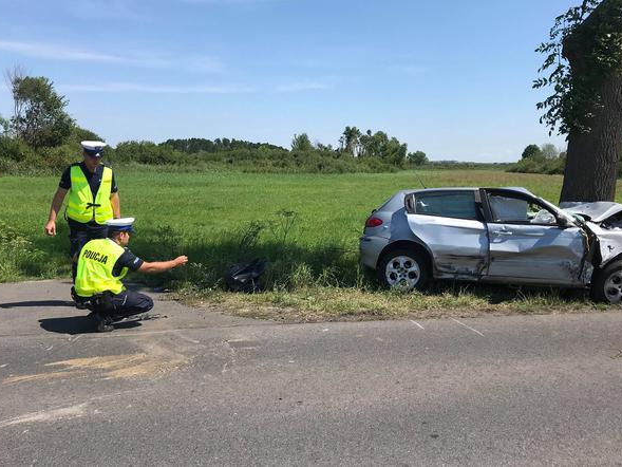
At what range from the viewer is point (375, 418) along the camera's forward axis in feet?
12.3

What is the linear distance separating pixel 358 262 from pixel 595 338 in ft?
12.1

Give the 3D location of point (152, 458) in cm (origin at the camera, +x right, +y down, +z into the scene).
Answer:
(-93, 131, 324)

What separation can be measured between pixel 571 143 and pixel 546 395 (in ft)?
19.5

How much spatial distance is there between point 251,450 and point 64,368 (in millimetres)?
2189

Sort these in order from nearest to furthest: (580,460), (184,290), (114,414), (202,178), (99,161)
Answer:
(580,460)
(114,414)
(99,161)
(184,290)
(202,178)

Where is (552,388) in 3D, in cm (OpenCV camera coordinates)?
(189, 121, 427)

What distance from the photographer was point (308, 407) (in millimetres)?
3934

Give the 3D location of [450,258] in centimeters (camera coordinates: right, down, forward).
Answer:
(180, 32, 710)

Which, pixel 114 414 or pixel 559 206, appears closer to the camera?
pixel 114 414

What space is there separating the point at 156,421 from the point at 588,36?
816 centimetres

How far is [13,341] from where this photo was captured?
5.41 metres

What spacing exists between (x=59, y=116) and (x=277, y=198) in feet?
174

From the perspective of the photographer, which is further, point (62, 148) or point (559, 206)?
point (62, 148)

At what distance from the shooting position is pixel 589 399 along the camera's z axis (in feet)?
13.3

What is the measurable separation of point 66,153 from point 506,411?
6903 cm

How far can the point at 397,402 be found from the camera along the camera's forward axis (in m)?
4.01

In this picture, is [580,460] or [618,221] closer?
[580,460]

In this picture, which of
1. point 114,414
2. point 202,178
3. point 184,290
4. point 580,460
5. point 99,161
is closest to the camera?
point 580,460

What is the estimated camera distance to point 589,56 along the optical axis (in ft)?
26.8

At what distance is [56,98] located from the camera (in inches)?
2812

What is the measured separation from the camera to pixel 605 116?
8396mm

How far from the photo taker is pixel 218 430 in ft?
11.8
